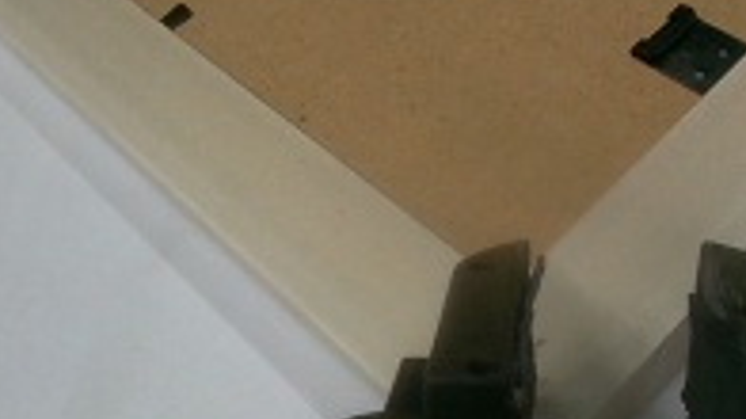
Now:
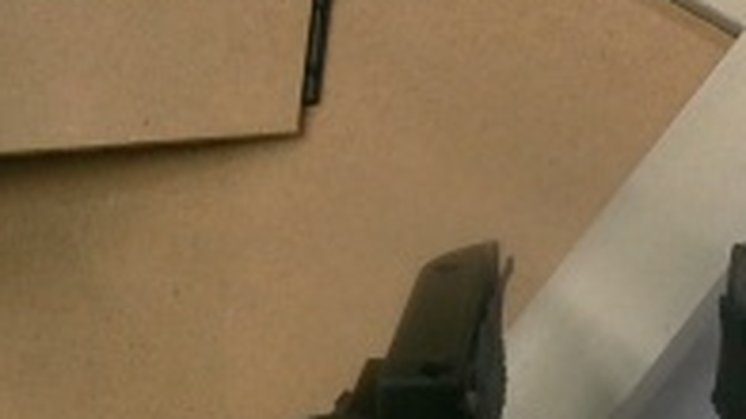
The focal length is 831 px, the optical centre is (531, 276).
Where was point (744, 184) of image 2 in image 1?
moved
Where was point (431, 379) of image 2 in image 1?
on the gripper
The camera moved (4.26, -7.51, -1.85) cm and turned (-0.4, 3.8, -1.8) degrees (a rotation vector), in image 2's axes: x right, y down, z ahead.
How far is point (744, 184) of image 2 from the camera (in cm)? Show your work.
Match in image 1: it moved, so can't triangulate
Estimated depth ≈ 11.2 cm
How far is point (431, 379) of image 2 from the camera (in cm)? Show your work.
Match in image 1: it moves with the camera, so can't triangulate
Estimated depth ≈ 7.2 cm
